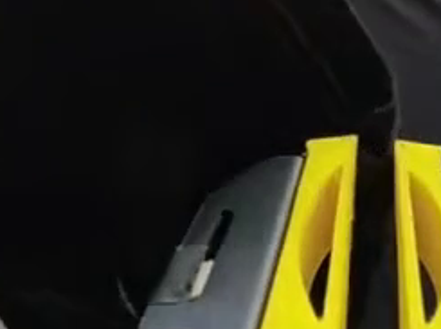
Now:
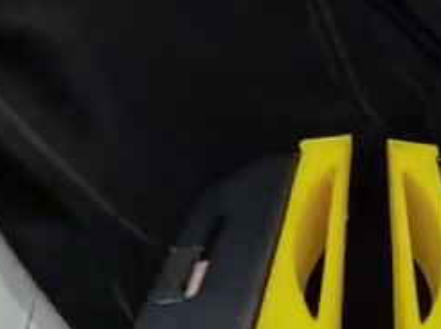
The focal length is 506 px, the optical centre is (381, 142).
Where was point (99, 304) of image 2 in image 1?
out of view
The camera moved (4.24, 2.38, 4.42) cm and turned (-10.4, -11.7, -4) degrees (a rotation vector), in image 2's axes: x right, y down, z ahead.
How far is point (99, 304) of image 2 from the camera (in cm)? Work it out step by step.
Same point in image 1: out of view, so can't triangulate
Depth: about 20.1 cm
